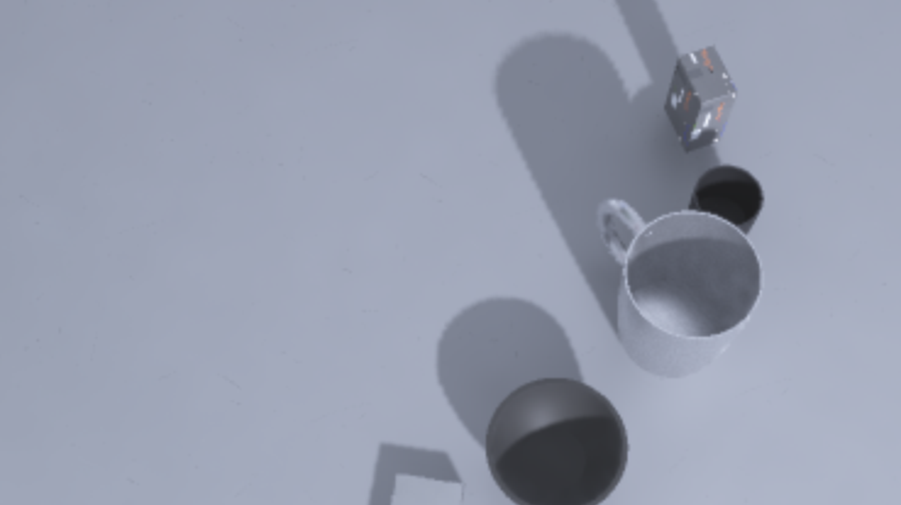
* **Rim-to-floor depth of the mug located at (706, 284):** 0.087 m
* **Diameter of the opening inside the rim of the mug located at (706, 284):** 0.077 m
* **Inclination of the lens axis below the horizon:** 66°
